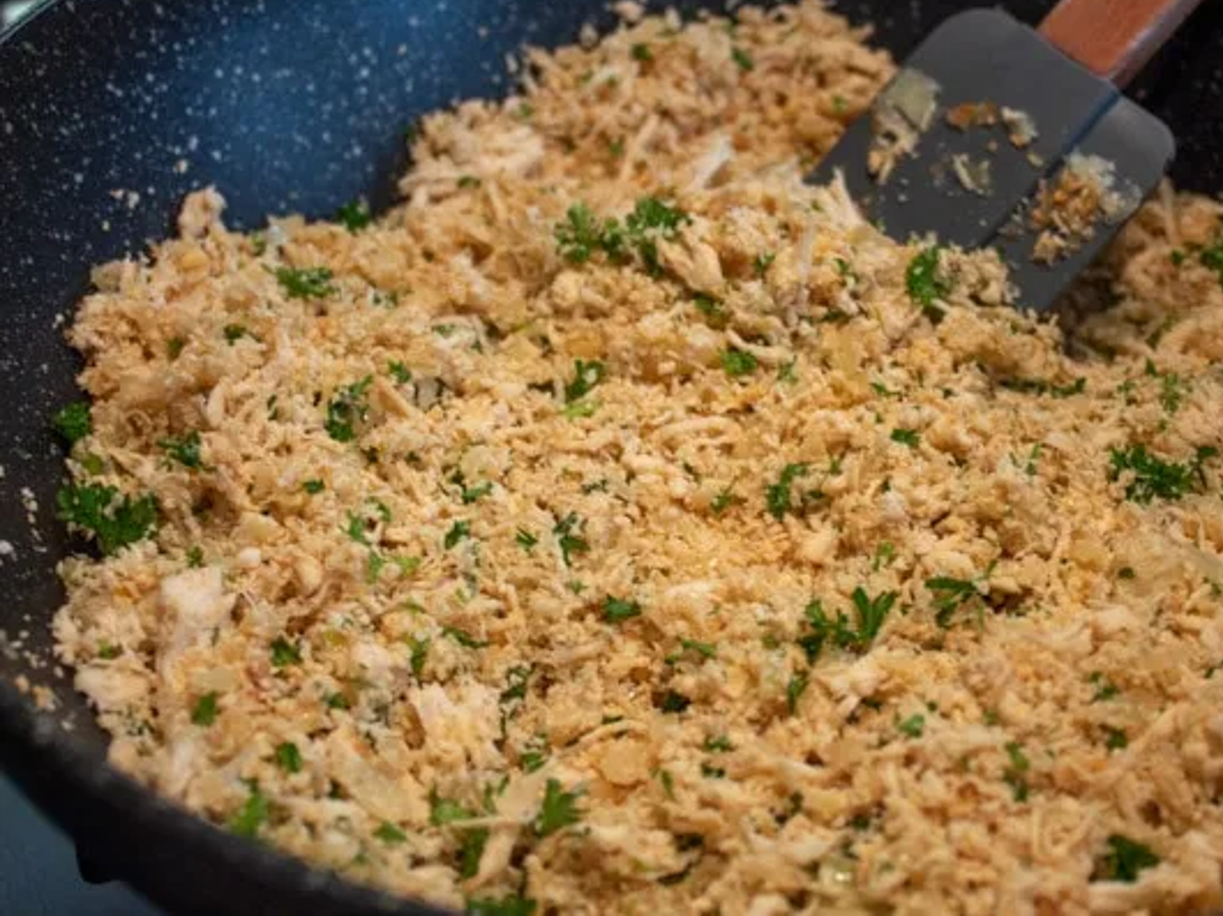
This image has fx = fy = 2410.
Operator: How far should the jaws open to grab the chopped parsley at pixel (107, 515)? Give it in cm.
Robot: roughly 1.2 centimetres
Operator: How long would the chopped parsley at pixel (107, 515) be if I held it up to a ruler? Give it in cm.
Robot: roughly 1.9 centimetres
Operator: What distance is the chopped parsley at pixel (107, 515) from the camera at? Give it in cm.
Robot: roughly 44.9 centimetres
